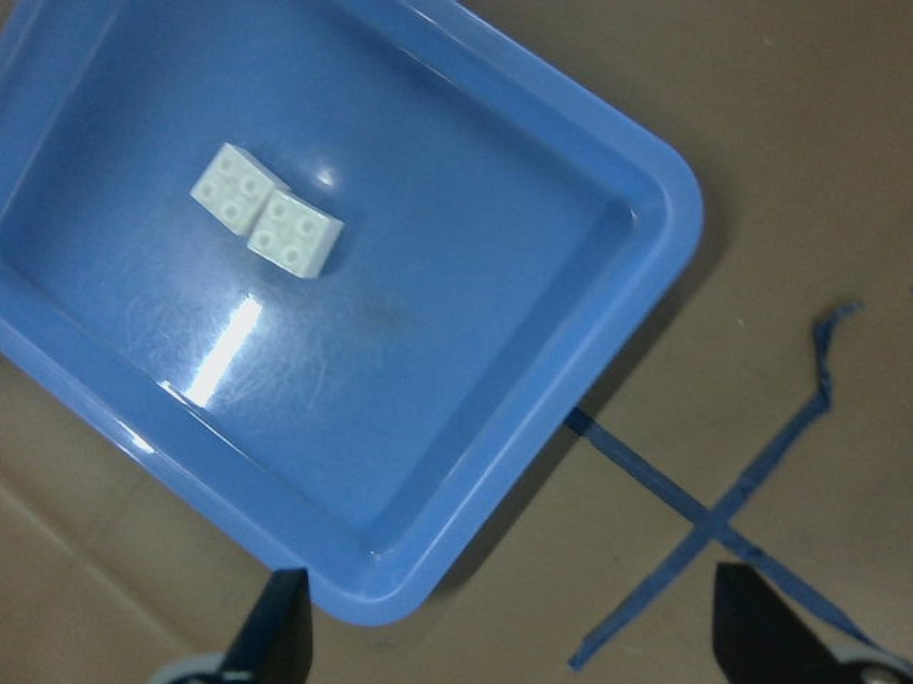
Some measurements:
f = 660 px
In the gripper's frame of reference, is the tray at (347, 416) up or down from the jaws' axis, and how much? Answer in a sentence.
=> In the gripper's frame, the tray sits relative to its pointing line, up or down, at 0.3 centimetres up.
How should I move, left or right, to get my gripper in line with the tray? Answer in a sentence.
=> From the hand's current position, the tray is to the left.
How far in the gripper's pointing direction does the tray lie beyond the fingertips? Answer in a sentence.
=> The along-axis distance from the fingertips to the tray works out to 18.0 centimetres.
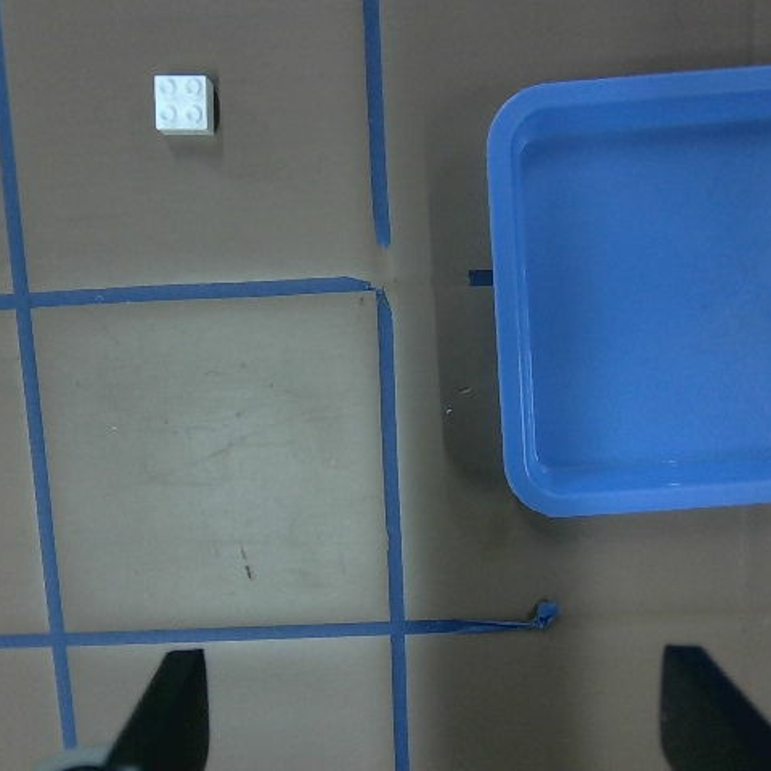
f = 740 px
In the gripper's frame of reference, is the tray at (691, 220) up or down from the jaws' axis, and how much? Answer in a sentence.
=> In the gripper's frame, the tray sits relative to its pointing line, up or down, at 13.1 centimetres up.
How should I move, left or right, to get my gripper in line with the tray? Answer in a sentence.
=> From the hand's current position, the tray is to the right.
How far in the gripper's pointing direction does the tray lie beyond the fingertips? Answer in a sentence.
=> The along-axis distance from the fingertips to the tray works out to 33.3 centimetres.
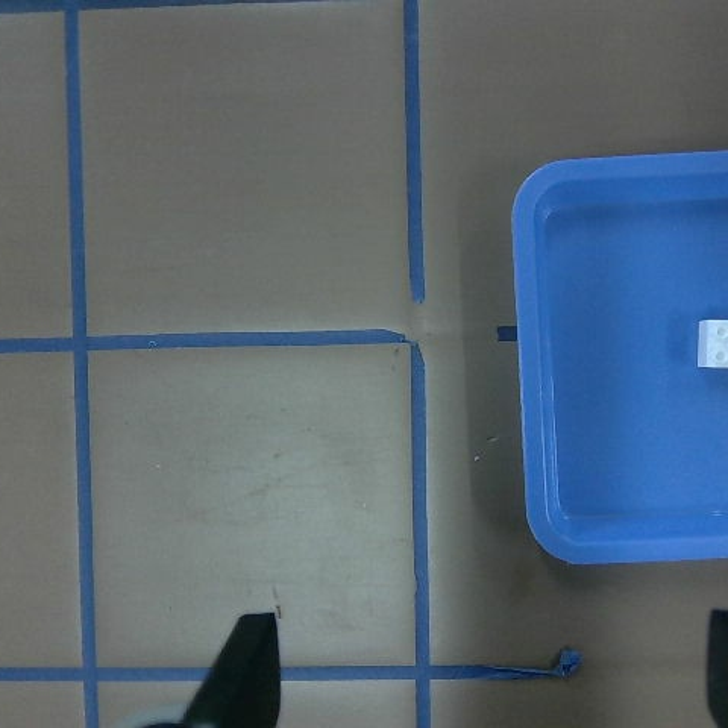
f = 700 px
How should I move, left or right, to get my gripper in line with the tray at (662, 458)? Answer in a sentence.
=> From the hand's current position, the tray is to the right.
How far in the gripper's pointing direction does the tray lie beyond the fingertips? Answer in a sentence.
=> The along-axis distance from the fingertips to the tray works out to 32.8 centimetres.
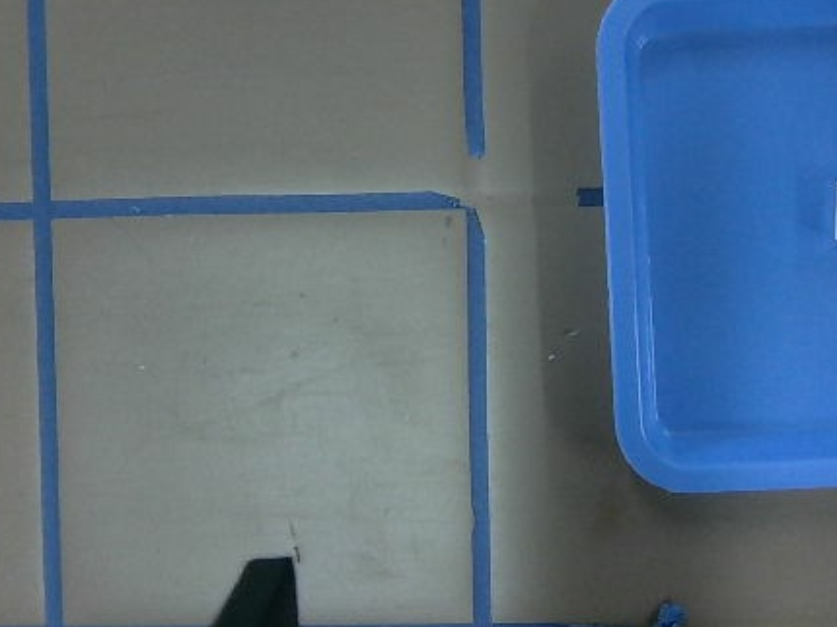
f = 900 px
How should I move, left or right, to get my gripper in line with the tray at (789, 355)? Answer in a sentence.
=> From the hand's current position, the tray is to the right.
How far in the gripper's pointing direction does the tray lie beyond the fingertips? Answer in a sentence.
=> The along-axis distance from the fingertips to the tray works out to 32.7 centimetres.
